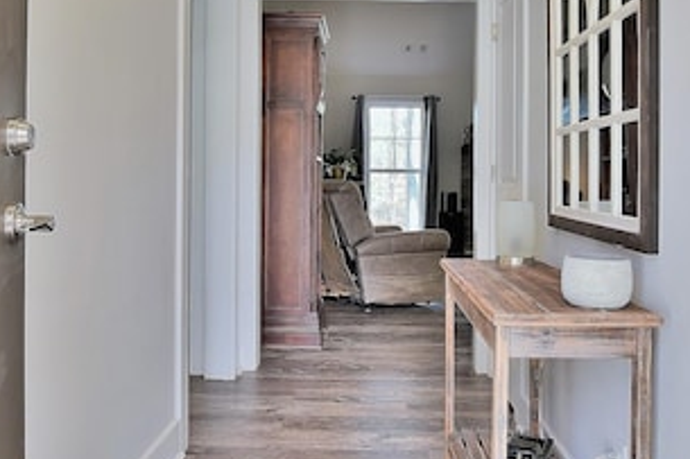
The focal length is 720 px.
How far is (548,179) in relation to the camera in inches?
97.4

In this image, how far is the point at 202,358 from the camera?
151 inches

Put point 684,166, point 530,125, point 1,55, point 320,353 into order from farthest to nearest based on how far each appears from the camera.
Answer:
point 320,353 → point 530,125 → point 684,166 → point 1,55

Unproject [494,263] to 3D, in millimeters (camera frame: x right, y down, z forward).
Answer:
(541, 117, 2612)

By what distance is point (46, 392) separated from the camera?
162 centimetres

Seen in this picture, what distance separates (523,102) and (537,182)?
40 centimetres

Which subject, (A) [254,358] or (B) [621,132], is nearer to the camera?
(B) [621,132]

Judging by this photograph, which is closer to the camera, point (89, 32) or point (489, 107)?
point (89, 32)

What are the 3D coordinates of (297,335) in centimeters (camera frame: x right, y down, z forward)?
(-28, 62, 438)

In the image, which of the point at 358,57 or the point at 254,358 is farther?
the point at 358,57

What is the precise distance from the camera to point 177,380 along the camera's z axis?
8.88 feet

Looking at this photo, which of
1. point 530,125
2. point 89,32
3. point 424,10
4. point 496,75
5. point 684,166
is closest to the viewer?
point 684,166

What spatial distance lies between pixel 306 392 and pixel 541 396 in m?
1.31

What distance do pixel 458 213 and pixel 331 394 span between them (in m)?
5.17

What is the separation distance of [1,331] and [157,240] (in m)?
1.61

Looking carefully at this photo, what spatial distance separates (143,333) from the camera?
2309 mm

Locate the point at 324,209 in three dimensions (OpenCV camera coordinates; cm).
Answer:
(-16, -18, 600)

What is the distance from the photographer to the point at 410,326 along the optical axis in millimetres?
5095

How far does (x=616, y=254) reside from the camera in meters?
1.89

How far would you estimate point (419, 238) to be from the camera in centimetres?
575

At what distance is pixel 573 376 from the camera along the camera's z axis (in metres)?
2.24

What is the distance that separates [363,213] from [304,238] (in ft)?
5.72

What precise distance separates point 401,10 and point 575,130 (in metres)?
5.66
